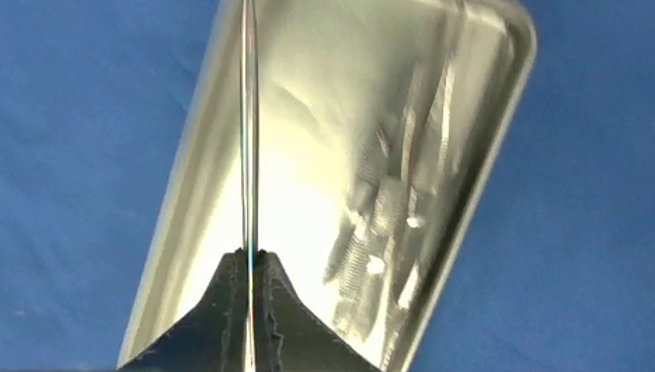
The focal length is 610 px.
[request] How big is the depth gap between the thin silver instrument located at (248, 110) and point (253, 296)? Use a full sentence.
[reply] The extra depth of the thin silver instrument located at (248, 110) over point (253, 296) is 9.5 cm.
[request] Depth to point (111, 247), please. Use a full sentence.
[reply] The distance from the camera to point (111, 247) comes out to 22.1 cm.
[request] At what distance from the camera does the steel tray located at (497, 96) appear? Use a full sentence.
[reply] The range from the camera to the steel tray located at (497, 96) is 19.5 cm.
[request] From where this photo was taken, how far away is point (422, 47)? Use a full sentence.
[reply] The distance from the camera to point (422, 47) comes out to 19.6 cm.
